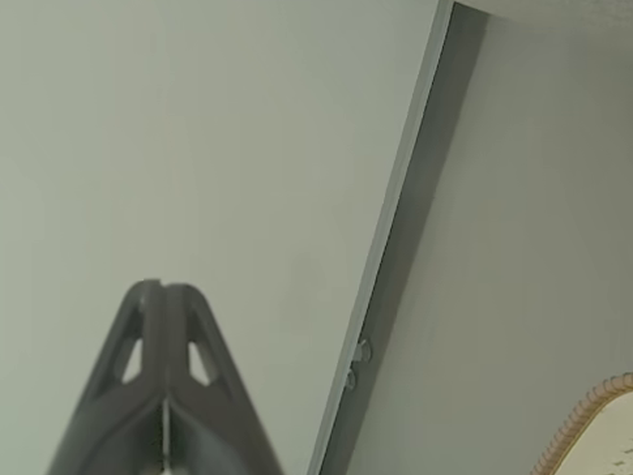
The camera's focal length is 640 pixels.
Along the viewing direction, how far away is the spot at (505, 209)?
0.783 m

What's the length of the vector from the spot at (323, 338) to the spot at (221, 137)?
0.336 m

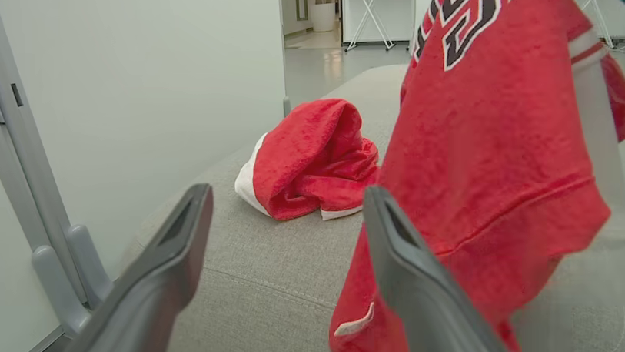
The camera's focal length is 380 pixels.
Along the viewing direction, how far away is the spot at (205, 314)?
0.379 m

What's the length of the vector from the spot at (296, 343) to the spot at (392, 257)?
0.289 m

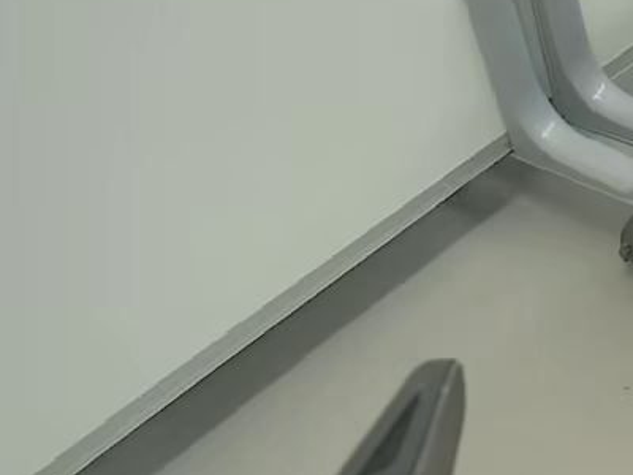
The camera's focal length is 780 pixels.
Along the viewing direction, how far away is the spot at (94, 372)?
0.596 m

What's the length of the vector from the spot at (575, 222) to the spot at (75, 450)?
0.430 m

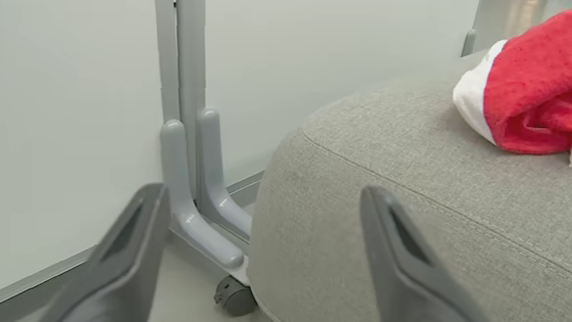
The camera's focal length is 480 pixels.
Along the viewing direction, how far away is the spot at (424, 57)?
1.216 m

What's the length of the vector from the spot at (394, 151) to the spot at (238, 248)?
0.346 m

